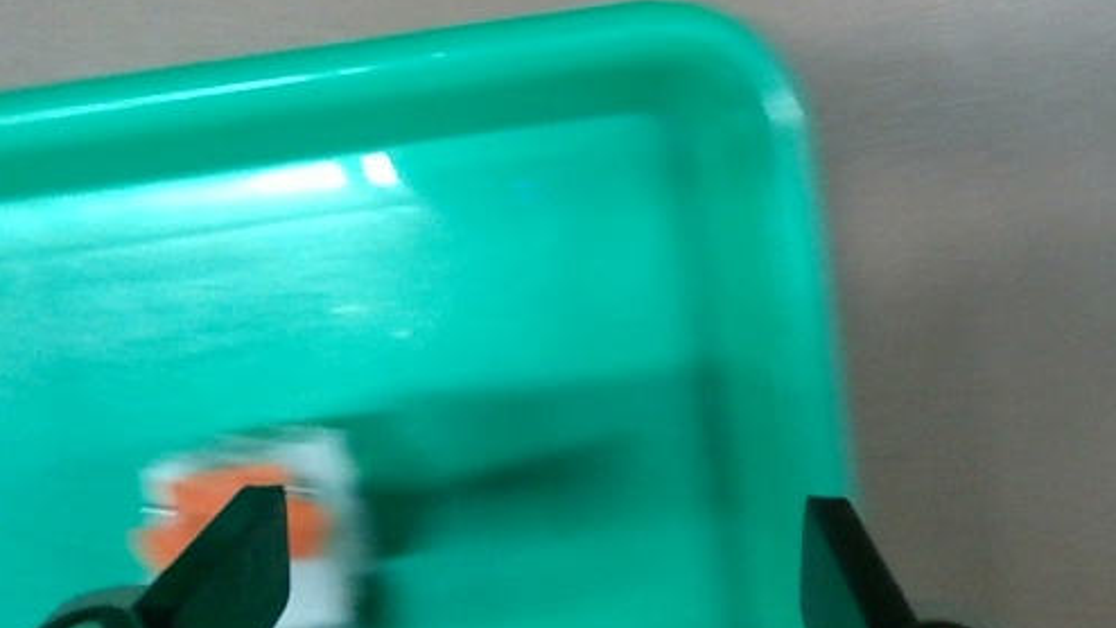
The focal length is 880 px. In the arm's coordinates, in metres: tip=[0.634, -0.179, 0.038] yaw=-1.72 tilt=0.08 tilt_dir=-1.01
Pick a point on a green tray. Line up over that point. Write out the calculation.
Green tray: pixel (326, 96)
Where the gripper would land: (546, 476)
Gap right in the image ≈ -0.042 m
Gap up in the image ≈ 0.086 m
Image right, in the arm's axes = (cos(yaw), sin(yaw)) = (cos(-1.72), sin(-1.72)) = (-0.149, -0.989)
Image up, in the arm's axes = (-sin(yaw), cos(yaw)) = (0.989, -0.149)
Move = gap right · image right + gap up · image up = -0.042 · (-0.149, -0.989) + 0.086 · (0.989, -0.149) = (0.091, 0.029) m
Target = tip + move = (0.634, -0.179) + (0.091, 0.029) = (0.725, -0.150) m
Distance to move = √(0.091² + 0.029²) = 0.096 m
Lined up before moving (within 0.02 m)? 0.096 ≥ 0.02, so no
